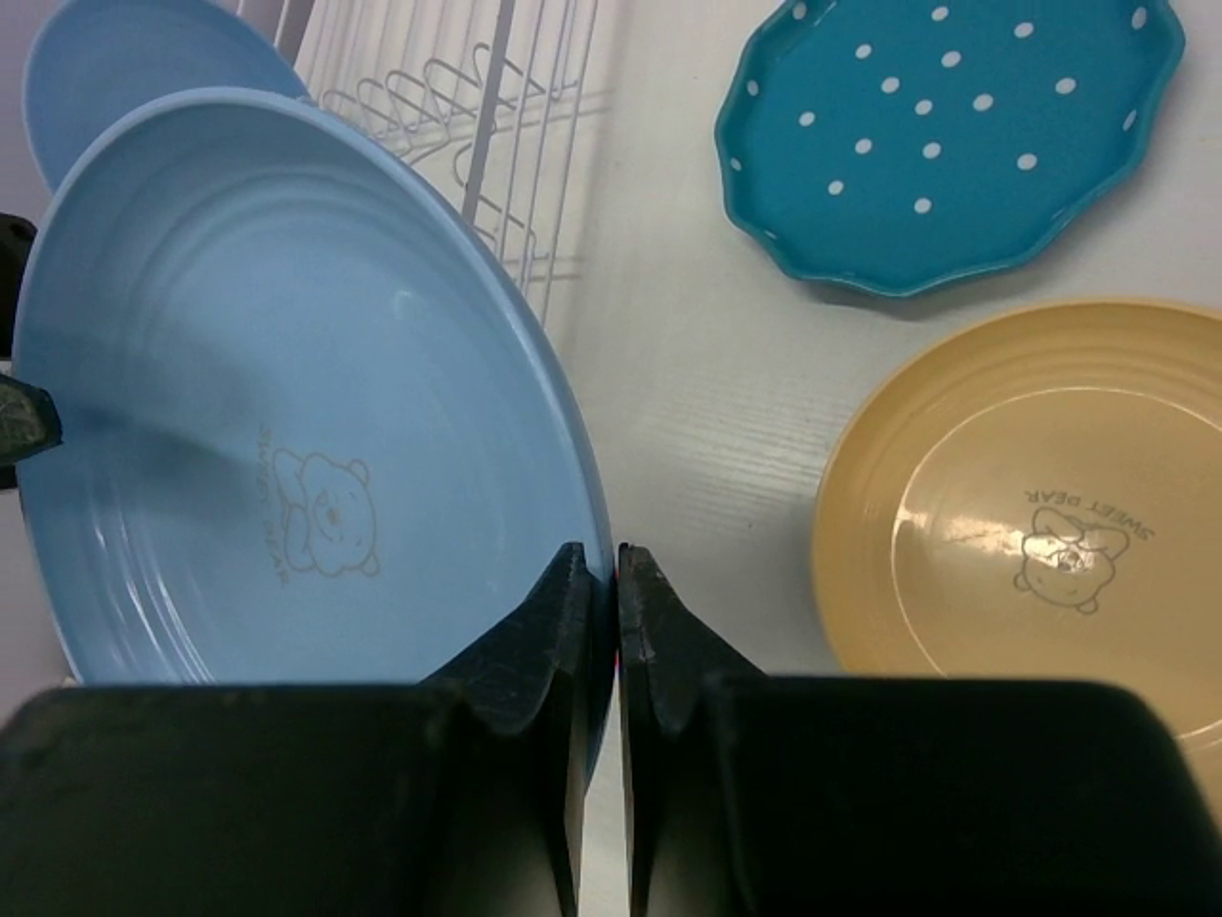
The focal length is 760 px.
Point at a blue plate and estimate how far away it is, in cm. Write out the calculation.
Location: (909, 144)
Opposite edges: (718, 148), (1146, 148)
Apparent size = 1146 − 718 = 428 px
Real size ≈ 18.5 cm
Distance from the camera = focal length × real size ÷ apparent size = 760 × 18.5 ÷ 428 = 32.9 cm
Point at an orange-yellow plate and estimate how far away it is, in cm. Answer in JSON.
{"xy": [1020, 511], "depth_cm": 30.5}
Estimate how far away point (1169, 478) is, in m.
0.28
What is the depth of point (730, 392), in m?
0.38
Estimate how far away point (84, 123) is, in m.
0.43
